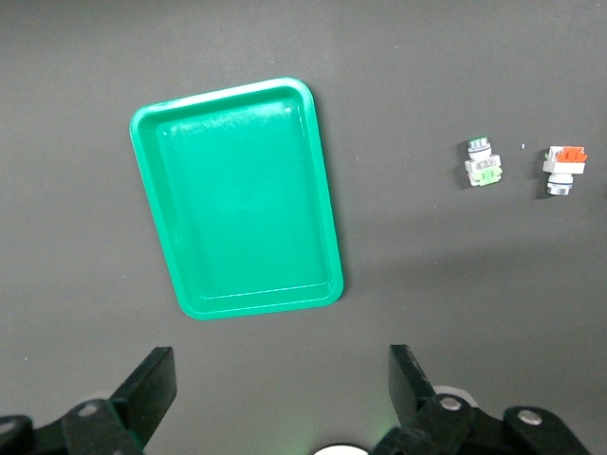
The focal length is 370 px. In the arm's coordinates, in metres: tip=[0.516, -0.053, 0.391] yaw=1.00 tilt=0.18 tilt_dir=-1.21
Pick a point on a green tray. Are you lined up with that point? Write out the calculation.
Green tray: pixel (238, 199)
Spot straight below the gripper: (327, 214)
Gap right in the image ≈ -0.135 m
Gap up in the image ≈ 0.019 m
Image right, in the arm's axes = (cos(yaw), sin(yaw)) = (cos(1.00), sin(1.00)) = (0.540, 0.841)
Image up, in the arm's axes = (-sin(yaw), cos(yaw)) = (-0.841, 0.540)
Move = gap right * image right + gap up * image up = -0.135 * (0.540, 0.841) + 0.019 * (-0.841, 0.540) = (-0.089, -0.103) m
Goal = tip + move = (0.516, -0.053) + (-0.089, -0.103) = (0.427, -0.156) m
Length of the move = sqrt((-0.089)^2 + (-0.103)^2) = 0.136 m
Lined up (within 0.02 m)? 0.136 >= 0.02, so no
